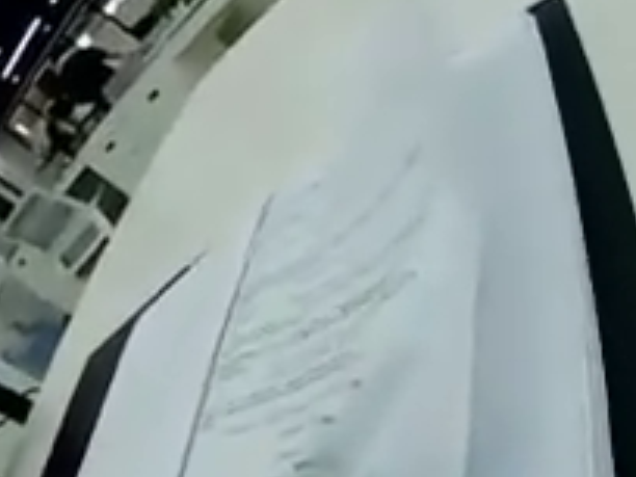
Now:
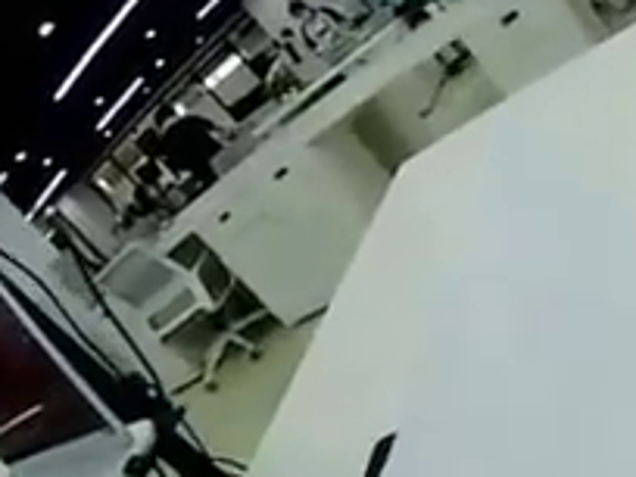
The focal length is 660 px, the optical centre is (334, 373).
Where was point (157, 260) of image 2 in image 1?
[58, 200]
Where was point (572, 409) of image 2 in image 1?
[170, 310]
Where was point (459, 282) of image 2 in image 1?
[175, 197]
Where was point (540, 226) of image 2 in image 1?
[232, 131]
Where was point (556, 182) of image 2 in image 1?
[259, 83]
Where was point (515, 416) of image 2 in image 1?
[148, 320]
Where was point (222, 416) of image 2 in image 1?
hidden
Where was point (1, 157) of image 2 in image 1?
out of view
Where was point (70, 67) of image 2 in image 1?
out of view
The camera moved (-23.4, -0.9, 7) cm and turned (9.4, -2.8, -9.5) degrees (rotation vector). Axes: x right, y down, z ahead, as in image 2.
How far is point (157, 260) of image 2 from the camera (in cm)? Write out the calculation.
Match in image 1: (58, 200)
Lens distortion: too large to triangulate
Depth by eye ≈ 318.2 cm
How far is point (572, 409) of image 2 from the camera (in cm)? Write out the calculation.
Match in image 1: (170, 310)
Lens distortion: too large to triangulate
Depth by eye ≈ 38.4 cm
